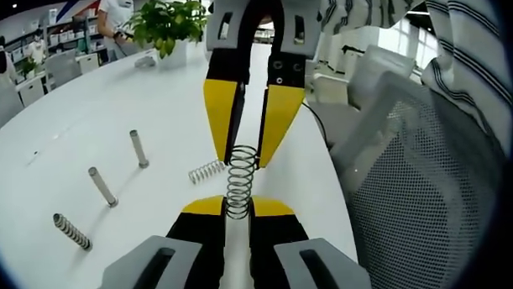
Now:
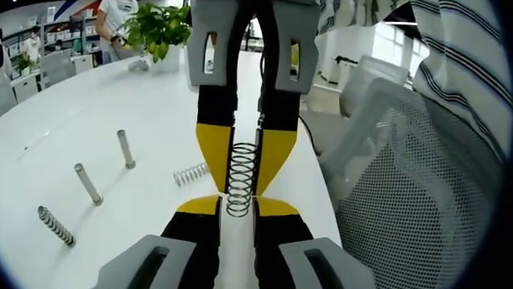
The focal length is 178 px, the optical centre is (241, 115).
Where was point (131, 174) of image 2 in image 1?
[145, 173]
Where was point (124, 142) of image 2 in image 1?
[137, 142]
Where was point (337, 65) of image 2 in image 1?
[344, 54]
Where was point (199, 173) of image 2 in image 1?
[213, 169]
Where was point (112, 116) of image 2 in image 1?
[122, 116]
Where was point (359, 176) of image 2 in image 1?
[370, 169]
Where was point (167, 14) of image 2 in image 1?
[172, 9]
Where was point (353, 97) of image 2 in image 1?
[361, 88]
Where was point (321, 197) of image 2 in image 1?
[333, 191]
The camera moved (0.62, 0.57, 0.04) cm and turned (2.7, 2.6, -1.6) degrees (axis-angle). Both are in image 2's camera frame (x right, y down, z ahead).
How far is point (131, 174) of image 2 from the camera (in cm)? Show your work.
Match in image 1: (145, 173)
Lens distortion: too large to triangulate
Estimated depth ≈ 20.2 cm
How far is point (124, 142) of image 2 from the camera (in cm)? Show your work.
Match in image 1: (137, 142)
Lens distortion: too large to triangulate
Estimated depth ≈ 19.7 cm
